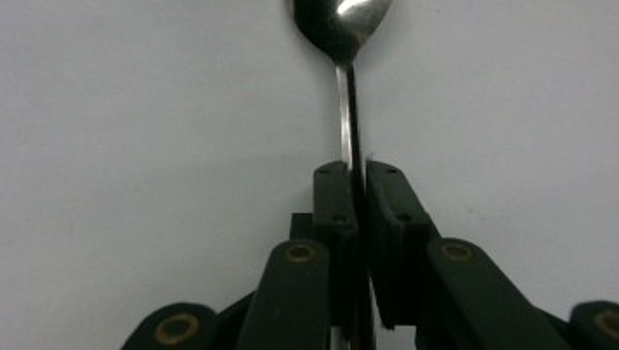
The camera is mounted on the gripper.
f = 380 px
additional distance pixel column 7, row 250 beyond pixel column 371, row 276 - 0.9 inches
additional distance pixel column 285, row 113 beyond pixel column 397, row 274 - 1.6 inches
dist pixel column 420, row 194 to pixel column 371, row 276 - 1.6 inches
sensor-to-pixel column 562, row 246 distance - 4.6 inches
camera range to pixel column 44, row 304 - 4.2 inches
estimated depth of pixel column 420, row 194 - 4.5 inches
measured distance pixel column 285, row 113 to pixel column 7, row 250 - 3.4 inches
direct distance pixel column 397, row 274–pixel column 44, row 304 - 3.9 inches
